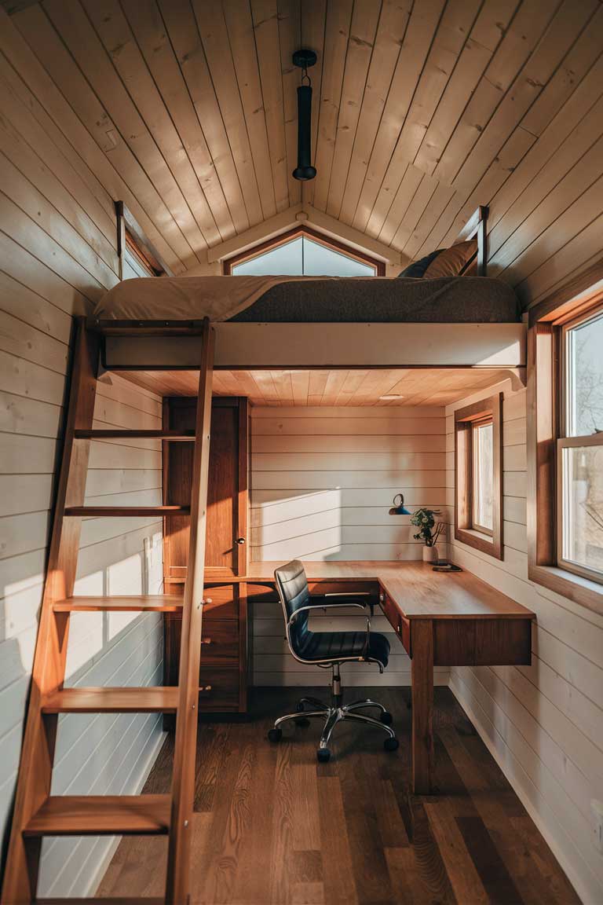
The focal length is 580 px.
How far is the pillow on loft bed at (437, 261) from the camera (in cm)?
289.6
